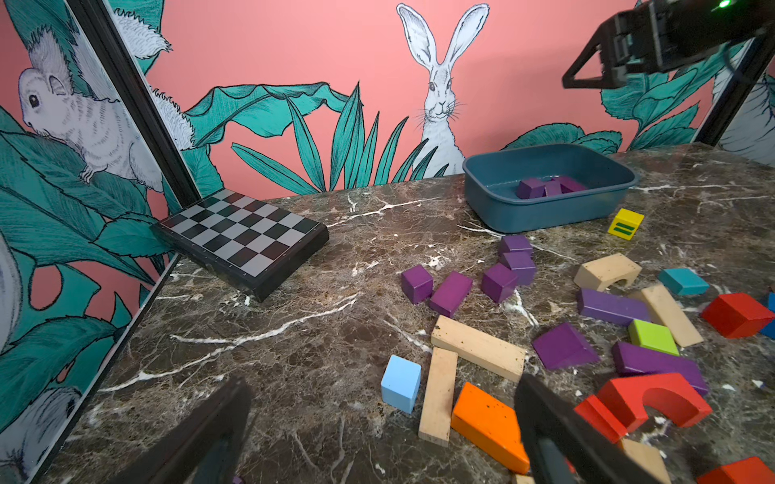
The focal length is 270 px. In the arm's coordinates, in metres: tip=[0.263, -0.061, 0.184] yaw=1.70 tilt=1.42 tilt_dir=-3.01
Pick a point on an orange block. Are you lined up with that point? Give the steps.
Orange block: at (482, 417)
Spot straight below the gripper: below the picture
Error right in the picture ≈ 0.074 m
Error up in the picture ≈ 0.047 m
Picture right, in the arm's axes = (cos(yaw), sin(yaw)) = (cos(1.70), sin(1.70)) = (-0.129, 0.992)
Picture up, in the arm's axes = (-sin(yaw), cos(yaw)) = (-0.992, -0.129)
Move = error right · picture right + error up · picture up = 0.074 · (-0.129, 0.992) + 0.047 · (-0.992, -0.129) = (-0.056, 0.067) m
Target = tip + move = (0.263, -0.061) + (-0.056, 0.067) = (0.207, 0.006) m
Distance to move = √((-0.056)² + 0.067²) = 0.087 m
Lined up (within 0.02 m)? 0.087 ≥ 0.02, so no
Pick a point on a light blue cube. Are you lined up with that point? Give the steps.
Light blue cube: at (402, 372)
Spot straight below the gripper: below the picture
Error right in the picture ≈ 0.012 m
Error up in the picture ≈ 0.083 m
Picture right, in the arm's axes = (cos(yaw), sin(yaw)) = (cos(1.70), sin(1.70)) = (-0.129, 0.992)
Picture up, in the arm's axes = (-sin(yaw), cos(yaw)) = (-0.992, -0.129)
Move = error right · picture right + error up · picture up = 0.012 · (-0.129, 0.992) + 0.083 · (-0.992, -0.129) = (-0.084, 0.001) m
Target = tip + move = (0.263, -0.061) + (-0.084, 0.001) = (0.179, -0.060) m
Distance to move = √((-0.084)² + 0.001²) = 0.084 m
Lined up (within 0.02 m)? 0.084 ≥ 0.02, so no
